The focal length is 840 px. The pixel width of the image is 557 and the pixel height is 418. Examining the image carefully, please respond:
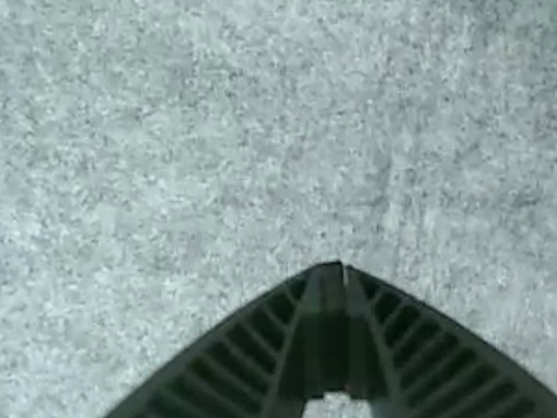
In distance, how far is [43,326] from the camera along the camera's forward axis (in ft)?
0.916

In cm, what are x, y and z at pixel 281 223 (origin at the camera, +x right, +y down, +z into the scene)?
(0.1, 0.4, 25.8)

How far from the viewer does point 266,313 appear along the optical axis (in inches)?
4.83

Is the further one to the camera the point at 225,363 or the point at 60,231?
the point at 60,231

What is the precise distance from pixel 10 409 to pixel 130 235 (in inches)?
2.72

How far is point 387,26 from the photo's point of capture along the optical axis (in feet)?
0.793

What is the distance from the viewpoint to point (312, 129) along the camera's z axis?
252mm

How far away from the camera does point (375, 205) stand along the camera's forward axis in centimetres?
25.1

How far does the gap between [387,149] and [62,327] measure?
0.382 ft

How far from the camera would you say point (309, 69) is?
24.9cm

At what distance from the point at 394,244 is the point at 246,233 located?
4.6 cm

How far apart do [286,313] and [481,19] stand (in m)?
0.141

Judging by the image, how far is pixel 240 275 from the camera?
263 millimetres

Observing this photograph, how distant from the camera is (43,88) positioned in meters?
0.268

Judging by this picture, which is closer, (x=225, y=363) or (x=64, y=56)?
(x=225, y=363)

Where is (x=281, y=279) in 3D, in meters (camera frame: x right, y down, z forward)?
(0.001, 0.021, 0.261)

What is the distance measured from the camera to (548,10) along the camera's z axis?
23.1cm

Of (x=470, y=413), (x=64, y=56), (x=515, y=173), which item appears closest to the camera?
(x=470, y=413)

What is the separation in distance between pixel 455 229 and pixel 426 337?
137 mm

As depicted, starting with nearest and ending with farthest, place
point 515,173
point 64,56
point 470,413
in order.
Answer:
point 470,413 → point 515,173 → point 64,56

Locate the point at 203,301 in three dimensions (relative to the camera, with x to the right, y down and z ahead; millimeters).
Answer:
(-23, 28, 267)
